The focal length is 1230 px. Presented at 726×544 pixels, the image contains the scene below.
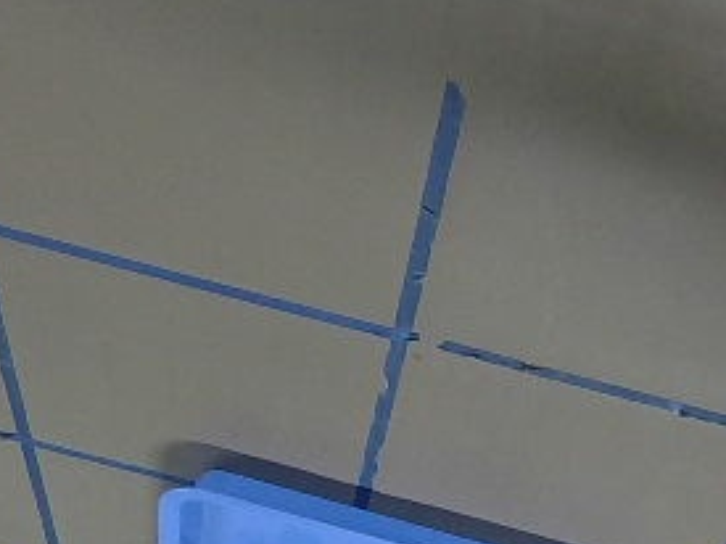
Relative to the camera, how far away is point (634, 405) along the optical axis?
26.10 inches

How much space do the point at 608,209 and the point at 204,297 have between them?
0.784 ft

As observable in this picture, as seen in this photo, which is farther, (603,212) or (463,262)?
(463,262)

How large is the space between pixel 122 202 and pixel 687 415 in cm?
32.0

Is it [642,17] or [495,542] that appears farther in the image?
[495,542]

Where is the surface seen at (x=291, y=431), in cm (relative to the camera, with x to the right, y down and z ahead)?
(-4.5, 10.1, 77.3)

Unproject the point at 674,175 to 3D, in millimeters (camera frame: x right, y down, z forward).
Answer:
(134, -41, 528)

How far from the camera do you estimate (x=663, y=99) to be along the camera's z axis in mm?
499

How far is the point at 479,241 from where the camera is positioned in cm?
59.0

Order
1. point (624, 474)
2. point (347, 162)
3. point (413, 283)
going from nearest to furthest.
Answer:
point (347, 162) < point (413, 283) < point (624, 474)

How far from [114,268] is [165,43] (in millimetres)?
174

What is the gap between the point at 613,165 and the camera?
0.532 metres

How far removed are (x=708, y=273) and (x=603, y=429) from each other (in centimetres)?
15.0

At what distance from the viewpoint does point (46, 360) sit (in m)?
0.773

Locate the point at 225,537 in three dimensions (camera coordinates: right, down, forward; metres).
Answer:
(-0.103, 0.199, 0.913)

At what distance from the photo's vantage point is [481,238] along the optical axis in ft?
1.930

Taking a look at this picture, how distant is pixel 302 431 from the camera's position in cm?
77.0

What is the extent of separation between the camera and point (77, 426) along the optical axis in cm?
83.3

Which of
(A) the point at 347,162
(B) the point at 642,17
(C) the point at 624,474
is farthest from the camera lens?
(C) the point at 624,474

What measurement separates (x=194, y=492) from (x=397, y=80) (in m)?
0.397

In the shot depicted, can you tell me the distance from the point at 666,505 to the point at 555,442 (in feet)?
0.293

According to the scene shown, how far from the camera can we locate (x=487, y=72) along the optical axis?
1.678ft

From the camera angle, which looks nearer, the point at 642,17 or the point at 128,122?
the point at 642,17
